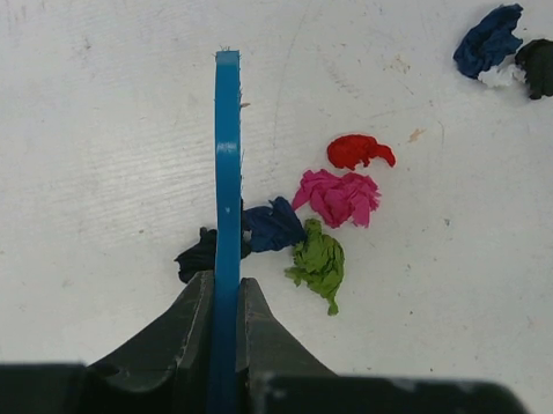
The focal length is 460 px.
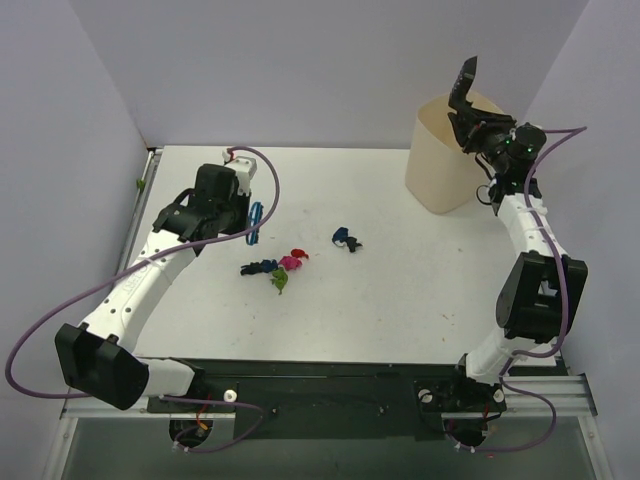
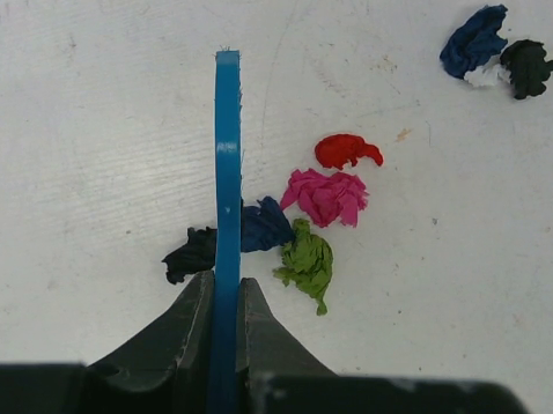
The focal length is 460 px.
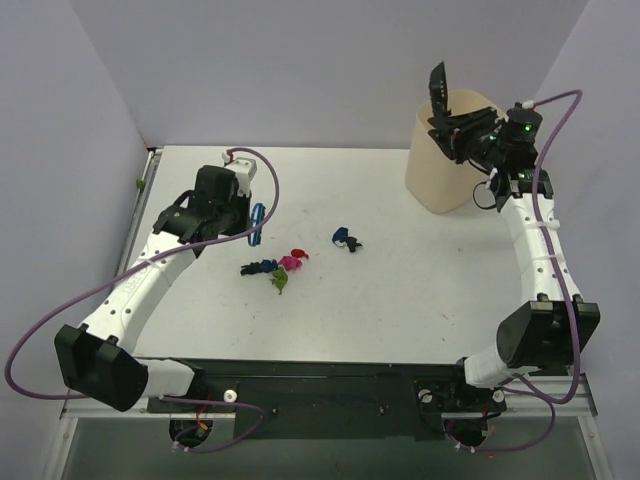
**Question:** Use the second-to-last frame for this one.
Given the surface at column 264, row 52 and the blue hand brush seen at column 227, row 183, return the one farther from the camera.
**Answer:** The surface at column 264, row 52 is further.

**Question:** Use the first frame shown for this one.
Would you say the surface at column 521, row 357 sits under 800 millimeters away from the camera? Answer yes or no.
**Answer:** Yes

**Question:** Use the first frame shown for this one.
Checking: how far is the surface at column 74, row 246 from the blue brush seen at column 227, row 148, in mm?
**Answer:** Around 252 millimeters.

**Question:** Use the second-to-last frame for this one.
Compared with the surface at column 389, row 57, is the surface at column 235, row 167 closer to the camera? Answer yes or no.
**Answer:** Yes

